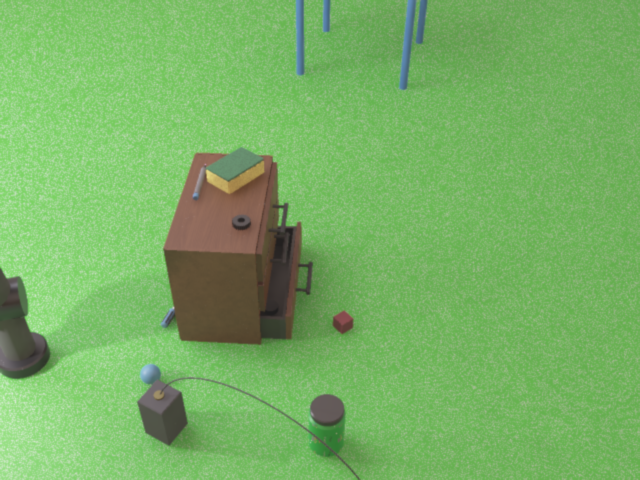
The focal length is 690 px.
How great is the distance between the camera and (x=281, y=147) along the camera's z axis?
2144 mm

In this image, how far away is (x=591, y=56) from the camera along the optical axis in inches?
104.12

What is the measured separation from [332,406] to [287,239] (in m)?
0.456

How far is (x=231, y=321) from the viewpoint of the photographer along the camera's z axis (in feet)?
4.917

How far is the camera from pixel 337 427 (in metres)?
1.274

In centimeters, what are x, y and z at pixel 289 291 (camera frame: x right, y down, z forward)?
(-6.9, 11.7, 155.0)

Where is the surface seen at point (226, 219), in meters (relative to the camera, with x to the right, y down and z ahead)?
(-0.197, -0.043, 1.441)

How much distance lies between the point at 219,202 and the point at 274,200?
0.153m

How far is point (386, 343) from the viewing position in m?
1.554

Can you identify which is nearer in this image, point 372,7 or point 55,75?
point 55,75

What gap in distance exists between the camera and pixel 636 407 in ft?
4.702

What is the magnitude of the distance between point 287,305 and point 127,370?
37.4 centimetres

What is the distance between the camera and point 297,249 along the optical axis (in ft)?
5.435

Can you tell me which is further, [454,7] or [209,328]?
[454,7]

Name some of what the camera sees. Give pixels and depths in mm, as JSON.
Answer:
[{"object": "sponge", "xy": [235, 170], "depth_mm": 1506}, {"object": "gear", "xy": [241, 219], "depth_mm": 1431}]

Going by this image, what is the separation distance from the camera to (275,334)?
5.052ft

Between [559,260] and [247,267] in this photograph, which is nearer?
[247,267]

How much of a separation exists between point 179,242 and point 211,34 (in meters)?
1.599
